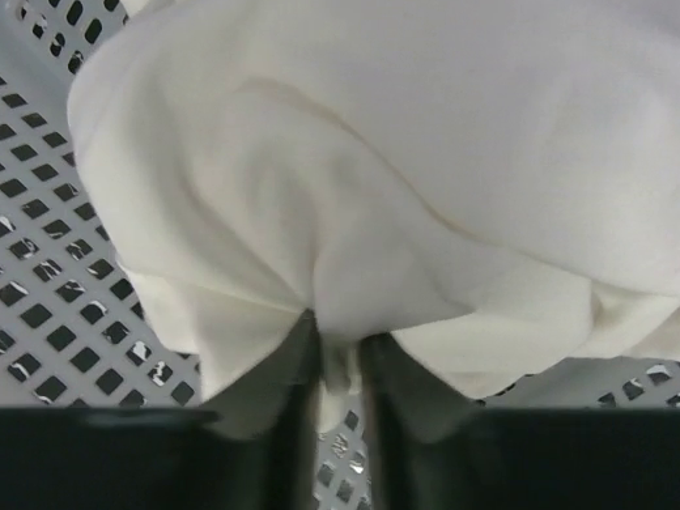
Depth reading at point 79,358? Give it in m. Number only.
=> 0.162
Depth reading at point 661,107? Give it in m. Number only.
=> 0.108
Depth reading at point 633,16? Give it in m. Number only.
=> 0.108
